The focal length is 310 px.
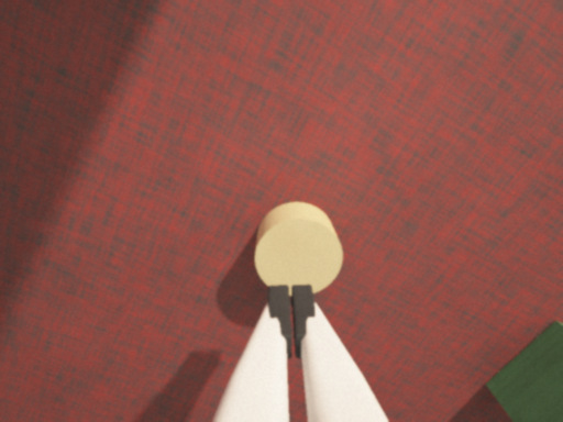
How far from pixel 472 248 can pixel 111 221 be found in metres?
0.22

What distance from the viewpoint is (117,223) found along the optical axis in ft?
0.60

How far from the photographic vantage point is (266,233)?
159mm

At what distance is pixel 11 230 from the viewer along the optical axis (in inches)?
7.18

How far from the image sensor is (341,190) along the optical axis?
0.18 metres

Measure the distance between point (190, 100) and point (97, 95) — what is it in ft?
0.16

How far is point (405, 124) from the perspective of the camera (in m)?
0.17

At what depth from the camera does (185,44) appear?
15.0 cm

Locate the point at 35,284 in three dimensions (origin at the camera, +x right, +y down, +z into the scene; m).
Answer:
(-0.157, 0.047, 0.196)

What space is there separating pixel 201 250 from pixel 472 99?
0.573ft

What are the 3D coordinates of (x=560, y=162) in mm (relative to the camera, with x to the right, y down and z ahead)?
(160, -28, 176)

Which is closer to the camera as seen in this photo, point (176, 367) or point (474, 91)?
point (474, 91)

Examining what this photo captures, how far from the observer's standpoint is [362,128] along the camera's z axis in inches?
6.56

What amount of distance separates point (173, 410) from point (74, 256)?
14.3cm

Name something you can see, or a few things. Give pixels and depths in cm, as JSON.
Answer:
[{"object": "cylinder", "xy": [297, 247], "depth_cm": 16.2}]

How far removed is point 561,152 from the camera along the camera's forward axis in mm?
174

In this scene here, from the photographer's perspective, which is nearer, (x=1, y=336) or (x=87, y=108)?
(x=87, y=108)
